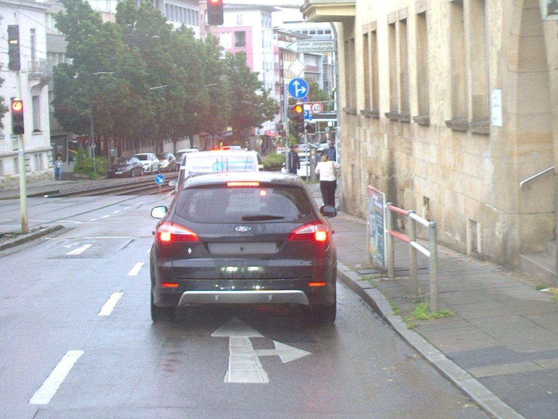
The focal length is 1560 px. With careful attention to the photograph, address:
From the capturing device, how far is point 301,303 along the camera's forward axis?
14242mm

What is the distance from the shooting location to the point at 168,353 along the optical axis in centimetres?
1338

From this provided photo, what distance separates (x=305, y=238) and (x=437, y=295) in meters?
3.26

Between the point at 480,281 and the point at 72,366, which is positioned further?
the point at 480,281

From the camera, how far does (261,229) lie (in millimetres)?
14266

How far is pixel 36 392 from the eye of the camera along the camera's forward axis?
437 inches

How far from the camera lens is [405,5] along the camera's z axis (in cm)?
3048

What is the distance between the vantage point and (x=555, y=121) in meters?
18.7

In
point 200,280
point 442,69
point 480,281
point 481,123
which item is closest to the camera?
point 200,280

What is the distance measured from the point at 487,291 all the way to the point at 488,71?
4.96 m

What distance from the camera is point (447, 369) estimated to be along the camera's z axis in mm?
12179

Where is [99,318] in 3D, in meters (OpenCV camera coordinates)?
(-1.86, 1.12, 16.29)

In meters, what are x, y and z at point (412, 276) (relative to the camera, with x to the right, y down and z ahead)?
(1.71, 0.85, 20.02)

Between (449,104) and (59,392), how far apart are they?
47.4ft

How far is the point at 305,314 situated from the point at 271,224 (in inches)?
43.7

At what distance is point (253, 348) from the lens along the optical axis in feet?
45.6

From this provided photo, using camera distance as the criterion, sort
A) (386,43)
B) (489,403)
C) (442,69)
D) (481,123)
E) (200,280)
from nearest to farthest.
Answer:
(489,403) < (200,280) < (481,123) < (442,69) < (386,43)

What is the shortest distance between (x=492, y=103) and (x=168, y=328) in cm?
818

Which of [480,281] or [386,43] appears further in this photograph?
[386,43]

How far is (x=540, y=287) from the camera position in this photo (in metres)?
17.3

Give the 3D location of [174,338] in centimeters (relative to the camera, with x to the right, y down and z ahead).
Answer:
(-95, 118, 1430)

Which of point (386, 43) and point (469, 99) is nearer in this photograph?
point (469, 99)

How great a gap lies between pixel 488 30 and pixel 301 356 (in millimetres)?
8679
